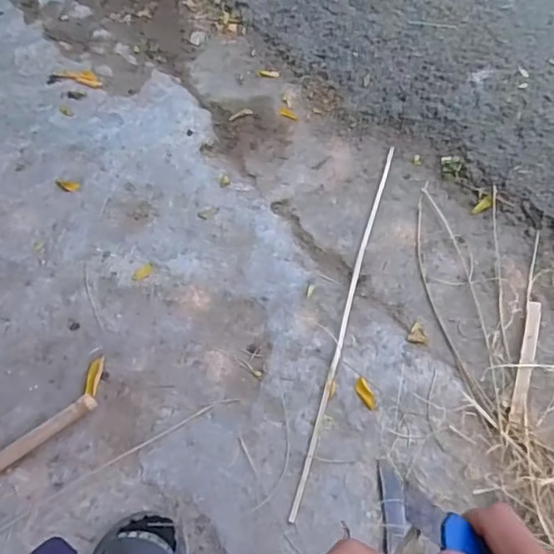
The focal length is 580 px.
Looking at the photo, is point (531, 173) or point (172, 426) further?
point (531, 173)

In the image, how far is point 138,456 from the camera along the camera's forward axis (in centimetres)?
95.1

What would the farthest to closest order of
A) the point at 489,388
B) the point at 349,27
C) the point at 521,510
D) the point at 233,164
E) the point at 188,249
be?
the point at 349,27 → the point at 233,164 → the point at 188,249 → the point at 489,388 → the point at 521,510

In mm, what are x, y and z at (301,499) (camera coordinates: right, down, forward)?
(39, 354, 920)

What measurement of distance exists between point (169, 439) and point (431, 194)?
2.538ft

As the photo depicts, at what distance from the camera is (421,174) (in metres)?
1.34

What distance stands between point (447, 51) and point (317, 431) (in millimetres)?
1069

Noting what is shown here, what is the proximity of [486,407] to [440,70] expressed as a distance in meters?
0.87

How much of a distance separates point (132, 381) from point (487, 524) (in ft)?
2.72

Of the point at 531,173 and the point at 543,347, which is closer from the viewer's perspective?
the point at 543,347

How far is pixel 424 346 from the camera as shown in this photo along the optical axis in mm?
1111

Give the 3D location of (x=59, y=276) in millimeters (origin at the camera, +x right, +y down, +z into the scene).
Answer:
(-434, -1, 1156)

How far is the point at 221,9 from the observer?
1.71 m

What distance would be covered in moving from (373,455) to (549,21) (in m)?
1.32

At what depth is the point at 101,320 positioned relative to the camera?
1102 millimetres

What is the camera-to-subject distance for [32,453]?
3.077 feet

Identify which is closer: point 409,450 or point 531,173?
point 409,450

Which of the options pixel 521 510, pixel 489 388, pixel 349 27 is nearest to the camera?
pixel 521 510

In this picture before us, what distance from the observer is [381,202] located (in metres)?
1.30

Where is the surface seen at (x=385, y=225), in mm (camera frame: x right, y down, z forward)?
(238, -114, 1266)

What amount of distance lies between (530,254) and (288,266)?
507 mm

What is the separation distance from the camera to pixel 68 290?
113.8cm

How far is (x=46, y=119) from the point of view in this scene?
1.42m
